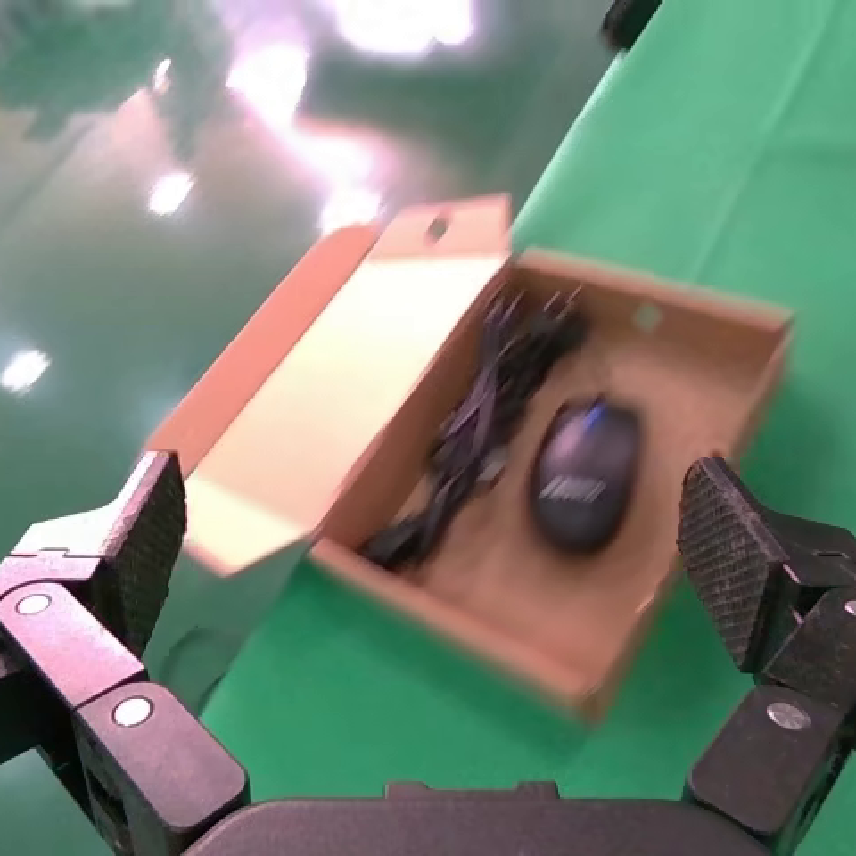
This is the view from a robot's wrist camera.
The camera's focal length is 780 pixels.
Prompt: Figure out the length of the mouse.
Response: 9.0 cm

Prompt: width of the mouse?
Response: 5.5 cm

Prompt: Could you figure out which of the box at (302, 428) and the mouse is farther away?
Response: The box

